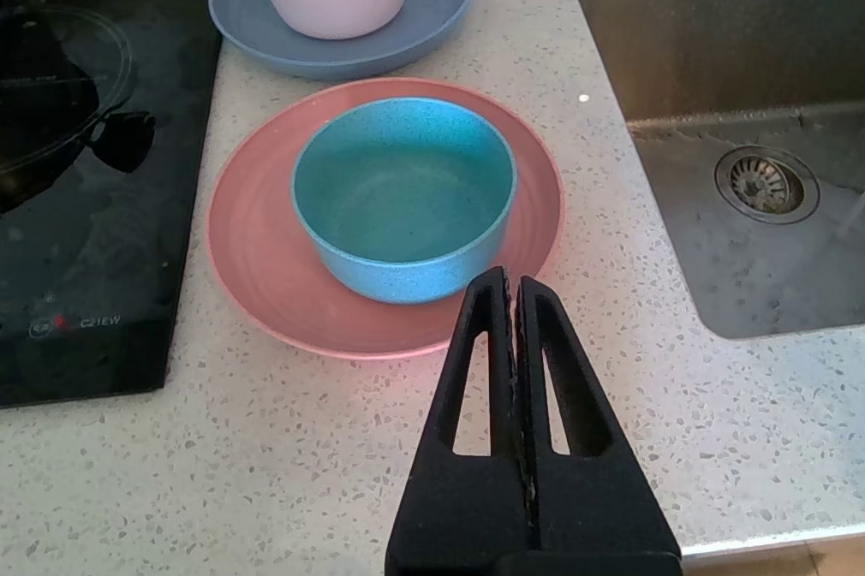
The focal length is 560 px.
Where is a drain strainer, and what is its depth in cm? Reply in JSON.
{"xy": [768, 187], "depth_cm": 61.3}
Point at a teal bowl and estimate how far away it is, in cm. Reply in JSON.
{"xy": [402, 181], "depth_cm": 31.5}
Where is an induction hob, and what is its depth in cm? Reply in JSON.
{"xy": [60, 85], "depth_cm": 40.0}
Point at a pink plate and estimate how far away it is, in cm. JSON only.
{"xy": [284, 290], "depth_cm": 27.8}
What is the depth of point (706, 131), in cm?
65.3
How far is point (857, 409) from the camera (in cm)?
27.3
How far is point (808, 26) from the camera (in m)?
0.571
